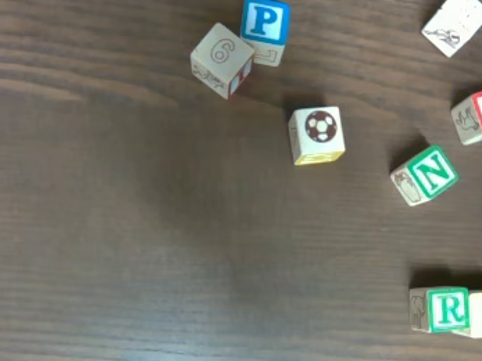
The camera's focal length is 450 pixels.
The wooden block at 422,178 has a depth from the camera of 30.5 cm.
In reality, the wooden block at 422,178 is 3.9 cm wide.
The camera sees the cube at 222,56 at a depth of 28.9 cm.
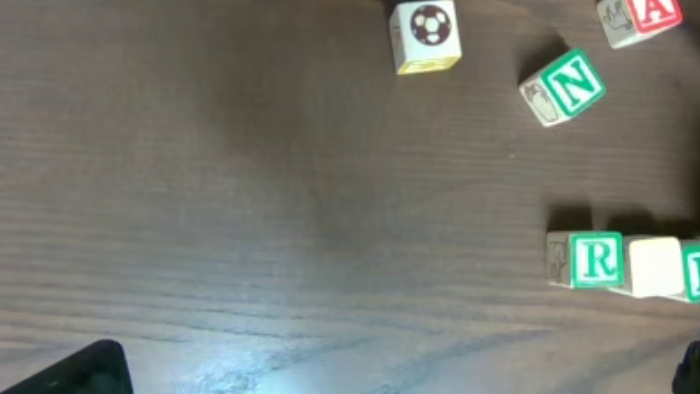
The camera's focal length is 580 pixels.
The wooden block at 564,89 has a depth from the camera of 30.5 cm.
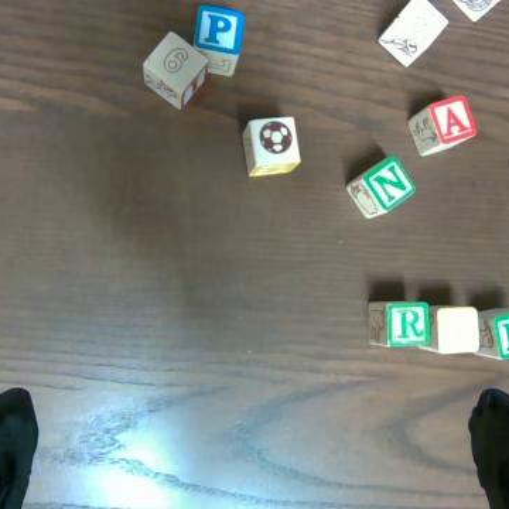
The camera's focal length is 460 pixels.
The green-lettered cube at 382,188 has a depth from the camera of 30.5 cm.
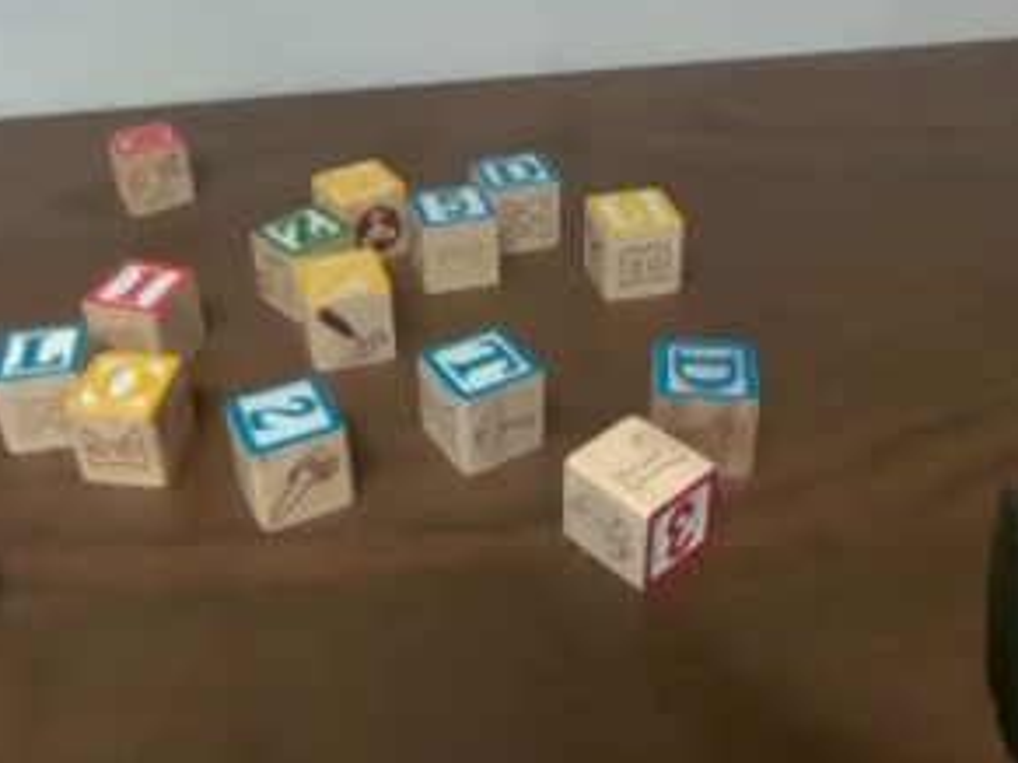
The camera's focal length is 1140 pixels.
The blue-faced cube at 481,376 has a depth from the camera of 34.8 cm.
